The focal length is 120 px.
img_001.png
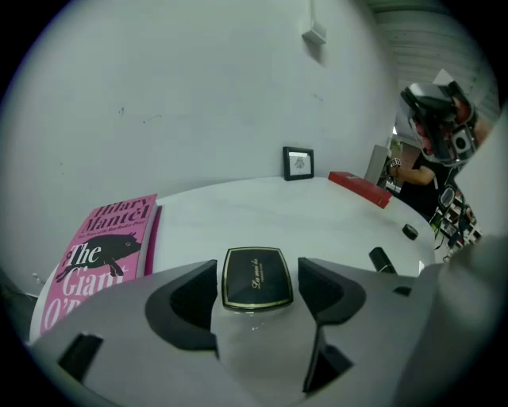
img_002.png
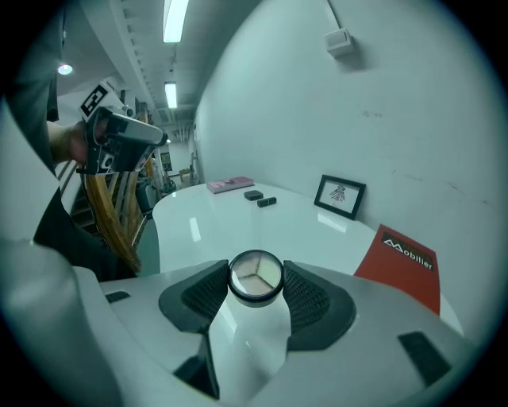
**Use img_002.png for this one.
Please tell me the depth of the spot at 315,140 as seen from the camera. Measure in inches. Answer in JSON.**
{"answer_in": 15.7}

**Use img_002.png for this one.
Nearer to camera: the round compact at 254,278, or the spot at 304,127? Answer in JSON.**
{"answer": "round compact at 254,278"}

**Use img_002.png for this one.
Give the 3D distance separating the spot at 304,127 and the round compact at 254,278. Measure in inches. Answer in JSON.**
{"answer_in": 21.1}

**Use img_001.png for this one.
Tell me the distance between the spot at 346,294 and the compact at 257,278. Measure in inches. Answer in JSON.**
{"answer_in": 2.7}

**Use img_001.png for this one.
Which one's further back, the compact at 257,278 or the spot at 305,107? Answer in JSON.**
{"answer": "spot at 305,107"}

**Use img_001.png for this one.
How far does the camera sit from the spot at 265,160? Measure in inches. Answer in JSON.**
{"answer_in": 14.8}

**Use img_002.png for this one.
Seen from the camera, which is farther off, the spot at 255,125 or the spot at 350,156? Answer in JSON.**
{"answer": "spot at 255,125"}

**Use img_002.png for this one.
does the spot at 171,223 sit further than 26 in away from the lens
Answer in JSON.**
{"answer": false}

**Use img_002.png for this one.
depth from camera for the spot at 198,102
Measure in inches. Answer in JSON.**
{"answer_in": 85.8}

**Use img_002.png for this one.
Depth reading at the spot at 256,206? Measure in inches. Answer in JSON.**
{"answer_in": 17.0}

